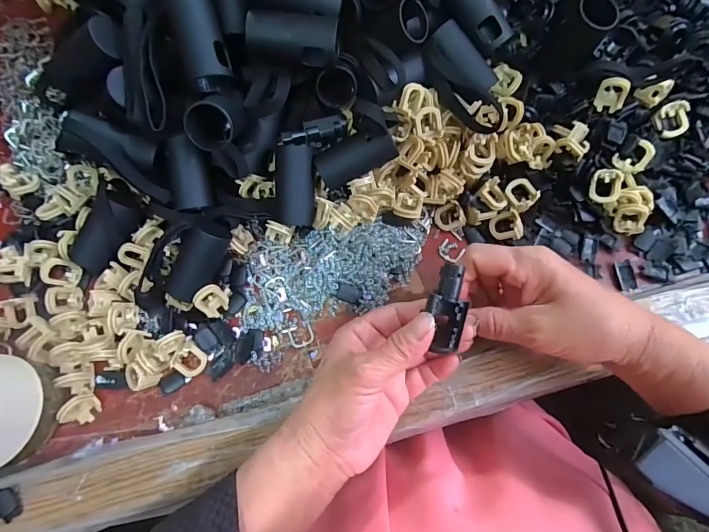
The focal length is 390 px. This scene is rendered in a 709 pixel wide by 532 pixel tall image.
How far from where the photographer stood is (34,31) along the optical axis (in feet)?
1.339

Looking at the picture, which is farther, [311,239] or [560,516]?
[311,239]

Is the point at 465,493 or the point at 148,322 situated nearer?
the point at 465,493

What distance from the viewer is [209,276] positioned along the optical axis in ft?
0.988

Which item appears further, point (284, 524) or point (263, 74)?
point (263, 74)

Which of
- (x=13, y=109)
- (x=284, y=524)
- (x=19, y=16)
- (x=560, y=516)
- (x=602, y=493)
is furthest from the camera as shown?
(x=19, y=16)

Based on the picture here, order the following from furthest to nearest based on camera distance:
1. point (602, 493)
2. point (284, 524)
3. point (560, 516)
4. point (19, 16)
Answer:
1. point (19, 16)
2. point (602, 493)
3. point (560, 516)
4. point (284, 524)

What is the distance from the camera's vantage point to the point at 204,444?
276 mm

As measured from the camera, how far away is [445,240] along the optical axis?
0.330m

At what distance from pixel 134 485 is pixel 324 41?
1.068 feet

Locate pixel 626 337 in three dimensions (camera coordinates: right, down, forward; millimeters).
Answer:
(149, 39, 215)

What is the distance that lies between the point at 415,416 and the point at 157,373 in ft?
0.647

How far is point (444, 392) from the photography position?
0.922ft

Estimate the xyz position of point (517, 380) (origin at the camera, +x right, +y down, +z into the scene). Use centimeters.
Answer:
(11.8, 8.2, 28.5)

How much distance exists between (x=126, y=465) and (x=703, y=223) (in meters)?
0.481

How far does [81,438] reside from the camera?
0.293 m

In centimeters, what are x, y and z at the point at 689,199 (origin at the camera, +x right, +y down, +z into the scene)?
(27.4, -5.4, 31.8)

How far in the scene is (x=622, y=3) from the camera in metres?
0.354

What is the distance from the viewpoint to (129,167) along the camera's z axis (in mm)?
291

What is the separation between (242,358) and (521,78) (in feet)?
1.050

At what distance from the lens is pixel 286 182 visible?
0.298 metres

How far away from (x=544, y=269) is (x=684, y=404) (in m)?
0.105

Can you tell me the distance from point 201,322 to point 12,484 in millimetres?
161
